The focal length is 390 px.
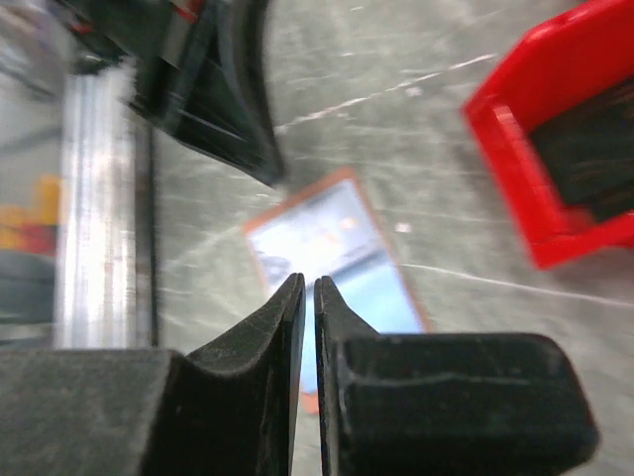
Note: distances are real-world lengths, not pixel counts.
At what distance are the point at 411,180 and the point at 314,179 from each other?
0.261 ft

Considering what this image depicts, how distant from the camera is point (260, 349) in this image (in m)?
0.08

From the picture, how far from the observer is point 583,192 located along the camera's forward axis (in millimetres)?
246

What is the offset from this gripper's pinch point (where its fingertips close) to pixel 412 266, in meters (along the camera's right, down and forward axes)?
(0.067, 0.006, 0.131)

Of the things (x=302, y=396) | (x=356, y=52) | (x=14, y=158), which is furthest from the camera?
(x=14, y=158)

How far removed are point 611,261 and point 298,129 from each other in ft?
0.82

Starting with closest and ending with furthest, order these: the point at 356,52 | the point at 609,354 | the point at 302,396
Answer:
the point at 609,354, the point at 302,396, the point at 356,52

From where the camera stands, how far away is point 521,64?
0.737 feet

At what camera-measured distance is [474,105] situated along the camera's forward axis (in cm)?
25.5

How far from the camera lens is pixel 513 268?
258 mm

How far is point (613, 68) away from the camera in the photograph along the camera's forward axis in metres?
0.24

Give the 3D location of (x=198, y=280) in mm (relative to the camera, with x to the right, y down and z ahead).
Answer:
(-110, 39, 341)

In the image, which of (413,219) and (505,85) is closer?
(505,85)

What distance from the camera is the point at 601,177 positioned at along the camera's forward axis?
9.60 inches

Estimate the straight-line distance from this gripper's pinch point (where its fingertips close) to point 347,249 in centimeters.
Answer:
13.9

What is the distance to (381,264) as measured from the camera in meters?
0.28

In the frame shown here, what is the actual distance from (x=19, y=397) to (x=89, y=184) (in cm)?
45.0

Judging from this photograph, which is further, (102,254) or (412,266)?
(102,254)

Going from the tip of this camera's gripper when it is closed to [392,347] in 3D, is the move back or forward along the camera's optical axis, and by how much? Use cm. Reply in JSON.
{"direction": "back", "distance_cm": 11.5}

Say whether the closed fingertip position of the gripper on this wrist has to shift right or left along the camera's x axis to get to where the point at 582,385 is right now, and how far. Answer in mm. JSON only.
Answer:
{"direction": "right", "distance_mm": 24}

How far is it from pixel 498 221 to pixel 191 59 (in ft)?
0.72

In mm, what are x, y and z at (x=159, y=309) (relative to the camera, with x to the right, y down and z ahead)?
(-148, 67, 348)

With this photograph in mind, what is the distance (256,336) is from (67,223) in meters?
0.41

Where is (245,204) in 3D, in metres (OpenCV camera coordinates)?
(-0.069, -0.027, 0.341)

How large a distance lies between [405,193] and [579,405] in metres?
0.27

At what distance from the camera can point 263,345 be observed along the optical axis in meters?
0.08

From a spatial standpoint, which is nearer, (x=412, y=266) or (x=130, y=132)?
(x=412, y=266)
